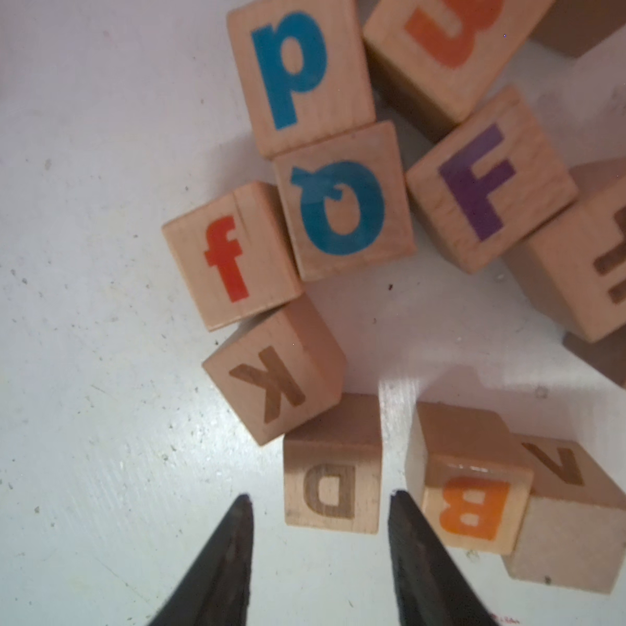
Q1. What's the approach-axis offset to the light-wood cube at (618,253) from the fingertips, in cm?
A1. 1.6

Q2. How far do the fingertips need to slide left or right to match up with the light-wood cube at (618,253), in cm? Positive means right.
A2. 6.7

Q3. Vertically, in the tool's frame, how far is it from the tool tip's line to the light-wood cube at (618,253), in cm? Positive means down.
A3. -6.3

